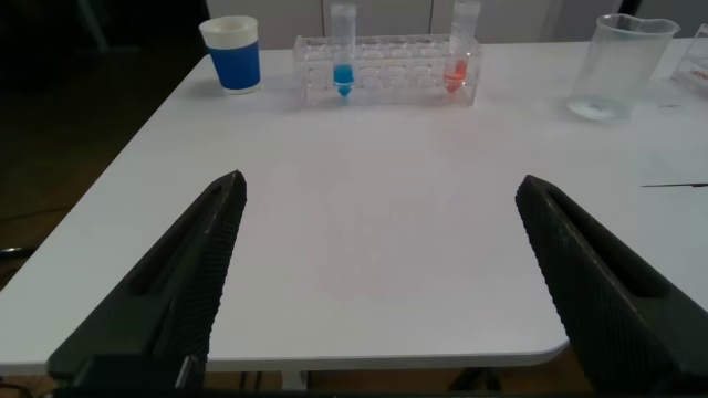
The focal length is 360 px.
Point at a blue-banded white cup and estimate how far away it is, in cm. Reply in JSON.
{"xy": [229, 32], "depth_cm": 46.0}
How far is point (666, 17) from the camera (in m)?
1.42
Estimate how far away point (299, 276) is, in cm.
27.6
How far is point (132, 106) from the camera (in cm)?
220.3
